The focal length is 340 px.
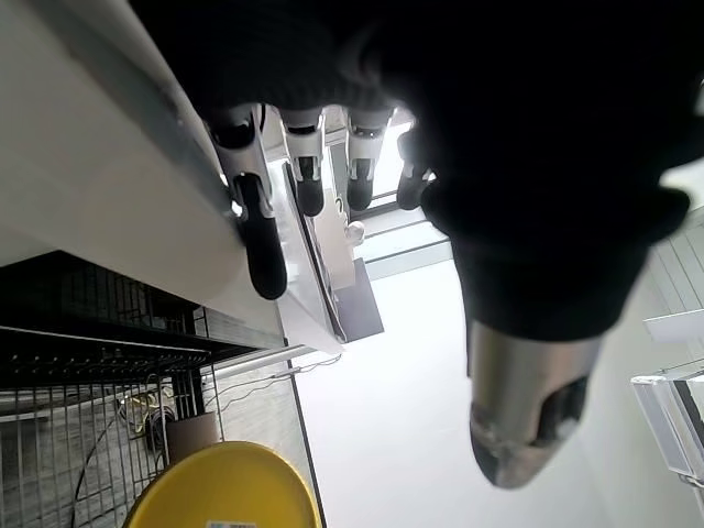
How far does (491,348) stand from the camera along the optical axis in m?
0.068

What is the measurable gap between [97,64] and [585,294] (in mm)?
93

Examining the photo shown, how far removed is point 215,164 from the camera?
11.9 cm

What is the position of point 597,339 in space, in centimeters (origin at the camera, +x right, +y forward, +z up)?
(4.4, 6.3, -1.1)

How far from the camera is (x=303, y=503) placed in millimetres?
393

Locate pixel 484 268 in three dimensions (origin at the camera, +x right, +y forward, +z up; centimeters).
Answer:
(2.2, 6.0, 0.2)

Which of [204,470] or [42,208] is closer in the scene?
[42,208]

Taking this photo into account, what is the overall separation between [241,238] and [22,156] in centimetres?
7.0

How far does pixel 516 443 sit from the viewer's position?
0.073 meters

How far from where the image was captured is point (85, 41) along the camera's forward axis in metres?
0.058

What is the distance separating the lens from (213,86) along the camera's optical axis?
0.243ft

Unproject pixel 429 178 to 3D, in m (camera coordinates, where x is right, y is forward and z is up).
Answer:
(0.028, 0.130, 0.039)

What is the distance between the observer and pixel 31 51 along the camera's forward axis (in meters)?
0.050

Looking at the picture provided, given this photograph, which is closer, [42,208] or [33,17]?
[33,17]

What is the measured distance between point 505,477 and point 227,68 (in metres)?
0.109

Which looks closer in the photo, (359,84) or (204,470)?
(359,84)

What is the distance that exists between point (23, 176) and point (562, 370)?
0.111m

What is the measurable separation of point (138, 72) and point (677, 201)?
107mm

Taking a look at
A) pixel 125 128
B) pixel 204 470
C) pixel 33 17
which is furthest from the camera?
pixel 204 470

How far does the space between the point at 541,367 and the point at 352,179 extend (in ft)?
0.389

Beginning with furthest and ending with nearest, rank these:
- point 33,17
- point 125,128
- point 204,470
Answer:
point 204,470 > point 125,128 > point 33,17

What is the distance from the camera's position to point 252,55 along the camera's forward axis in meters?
0.066

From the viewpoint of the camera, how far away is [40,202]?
0.074m
